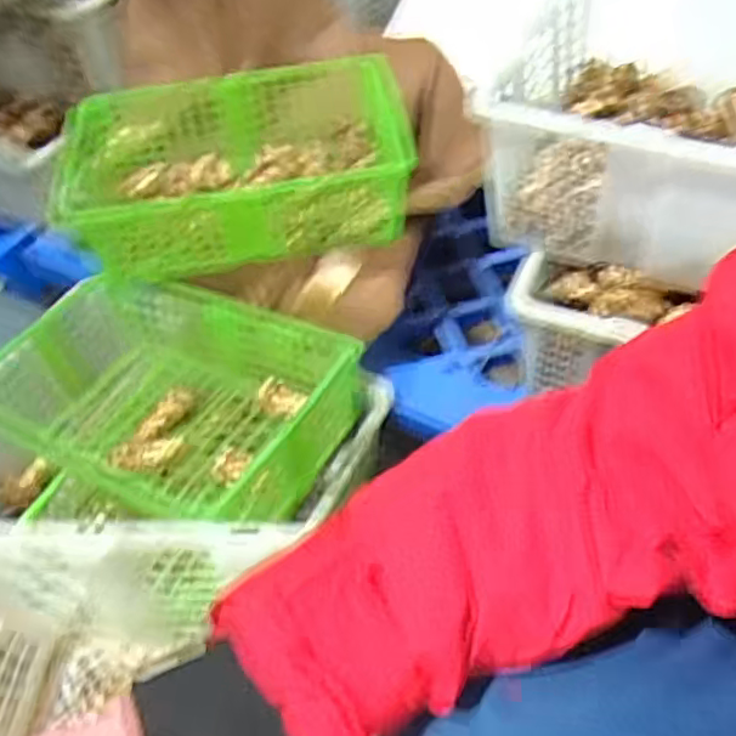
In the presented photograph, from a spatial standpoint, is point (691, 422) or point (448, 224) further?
point (448, 224)

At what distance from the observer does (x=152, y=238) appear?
0.71m

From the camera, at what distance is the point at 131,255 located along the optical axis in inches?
28.94

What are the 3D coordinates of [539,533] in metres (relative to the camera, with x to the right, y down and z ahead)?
(0.074, 0.071, 0.309)

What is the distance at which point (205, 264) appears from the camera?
0.74 metres

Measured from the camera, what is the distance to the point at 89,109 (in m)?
0.82

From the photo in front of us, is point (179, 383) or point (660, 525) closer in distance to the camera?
point (660, 525)

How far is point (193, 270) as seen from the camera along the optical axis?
74.3cm

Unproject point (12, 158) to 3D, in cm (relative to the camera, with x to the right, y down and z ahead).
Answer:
(-46.2, -27.2, 93.8)

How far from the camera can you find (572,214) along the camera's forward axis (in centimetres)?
67.6

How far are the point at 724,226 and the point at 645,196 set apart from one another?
0.225 feet

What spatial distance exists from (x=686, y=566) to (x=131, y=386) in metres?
0.64

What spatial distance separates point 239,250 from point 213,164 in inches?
5.80

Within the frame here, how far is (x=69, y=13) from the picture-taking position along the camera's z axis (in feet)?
2.72

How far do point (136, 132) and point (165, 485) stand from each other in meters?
0.41

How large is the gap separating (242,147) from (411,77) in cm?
39.3

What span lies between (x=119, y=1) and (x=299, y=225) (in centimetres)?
36.5

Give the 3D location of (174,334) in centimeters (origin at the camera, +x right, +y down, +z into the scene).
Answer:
(-21.4, -3.7, 79.8)

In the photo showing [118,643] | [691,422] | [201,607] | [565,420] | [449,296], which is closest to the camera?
[691,422]

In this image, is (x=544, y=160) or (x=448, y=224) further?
(x=448, y=224)

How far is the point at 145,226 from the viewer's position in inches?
27.55

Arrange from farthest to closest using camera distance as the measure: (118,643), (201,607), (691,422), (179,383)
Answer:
(179,383)
(118,643)
(201,607)
(691,422)

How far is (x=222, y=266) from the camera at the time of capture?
741 mm
